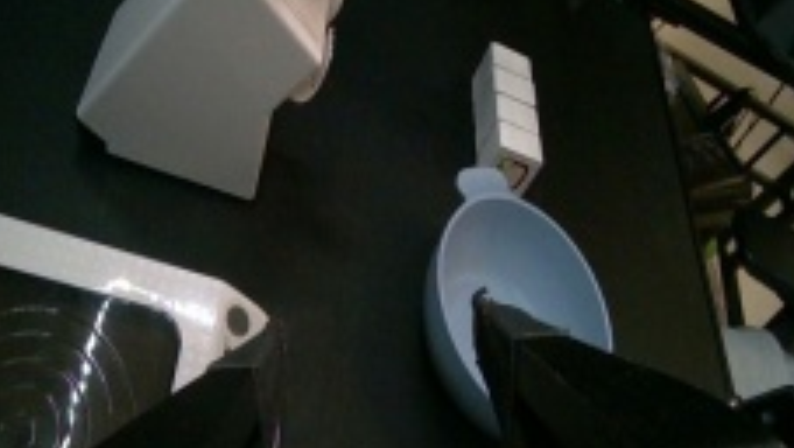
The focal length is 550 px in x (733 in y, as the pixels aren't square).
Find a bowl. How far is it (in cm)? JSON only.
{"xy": [498, 243], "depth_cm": 37.1}
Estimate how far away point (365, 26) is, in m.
0.457
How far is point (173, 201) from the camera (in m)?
0.335
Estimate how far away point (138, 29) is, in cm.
29.0
